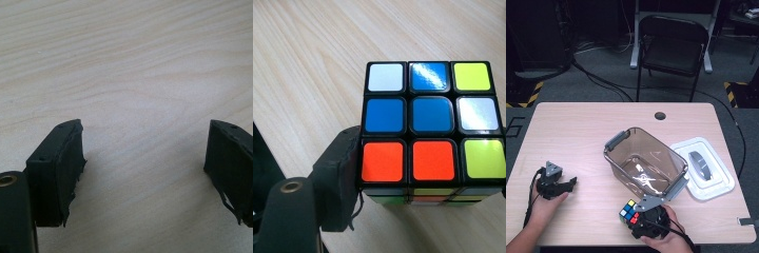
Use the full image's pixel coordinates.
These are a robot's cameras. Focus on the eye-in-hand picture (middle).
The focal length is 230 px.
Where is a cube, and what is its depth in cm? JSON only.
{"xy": [433, 129], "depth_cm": 8.9}
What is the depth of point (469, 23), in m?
0.199
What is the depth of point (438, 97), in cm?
9.4
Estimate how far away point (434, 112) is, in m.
0.092
